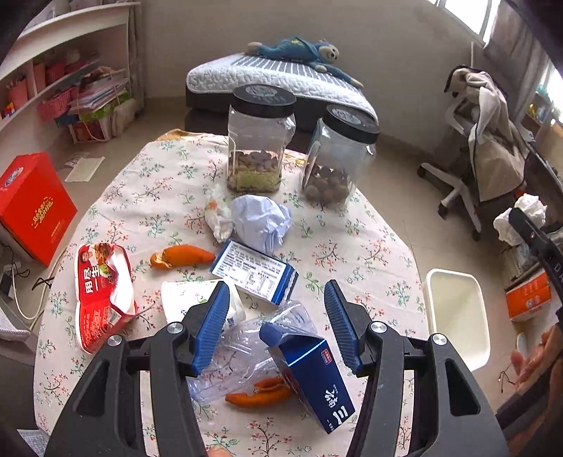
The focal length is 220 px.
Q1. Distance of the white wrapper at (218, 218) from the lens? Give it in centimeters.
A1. 28.7cm.

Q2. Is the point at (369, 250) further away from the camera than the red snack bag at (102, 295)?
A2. Yes.

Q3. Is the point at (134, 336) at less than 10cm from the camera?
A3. No.

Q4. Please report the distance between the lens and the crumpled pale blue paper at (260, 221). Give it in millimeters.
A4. 260mm.

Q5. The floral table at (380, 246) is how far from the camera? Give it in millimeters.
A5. 349mm.

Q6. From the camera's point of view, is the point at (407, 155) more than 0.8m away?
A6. Yes.

